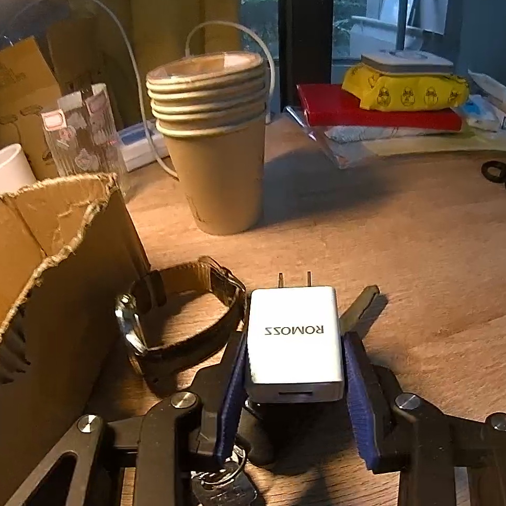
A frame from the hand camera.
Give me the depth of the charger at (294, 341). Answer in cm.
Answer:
About 11.0 centimeters
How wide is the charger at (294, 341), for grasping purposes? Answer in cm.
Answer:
About 3.3 centimeters
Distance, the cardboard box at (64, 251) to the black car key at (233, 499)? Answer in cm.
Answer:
About 12.1 centimeters
